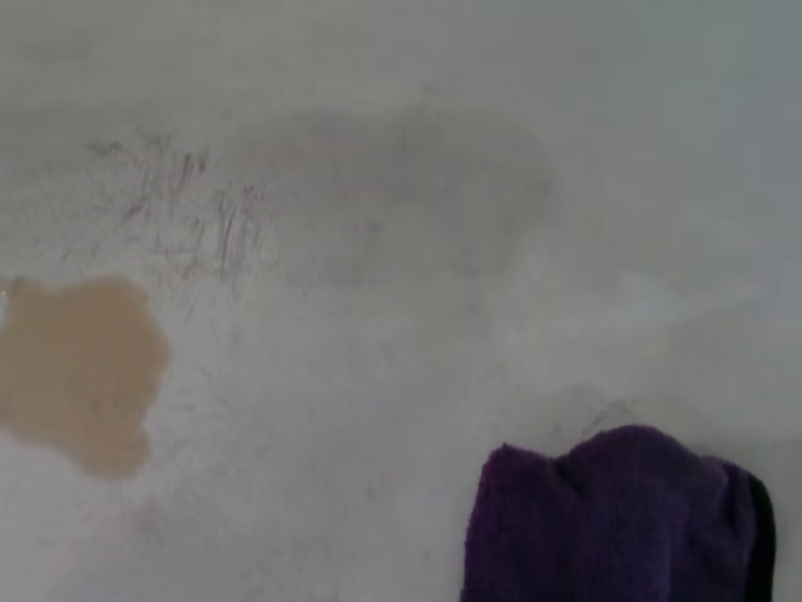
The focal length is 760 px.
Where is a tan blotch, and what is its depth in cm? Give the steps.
Pixel: (83, 369)
Endpoints: (85, 280), (85, 470)
Apparent size = 470 - 280 = 190 px
Real size ≈ 6.3 cm
Depth = focal length · real size / apparent size = 760 · 6.3 / 190 = 25.2 cm
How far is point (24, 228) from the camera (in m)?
0.260
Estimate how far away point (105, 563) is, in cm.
21.5
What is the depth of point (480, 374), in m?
0.234
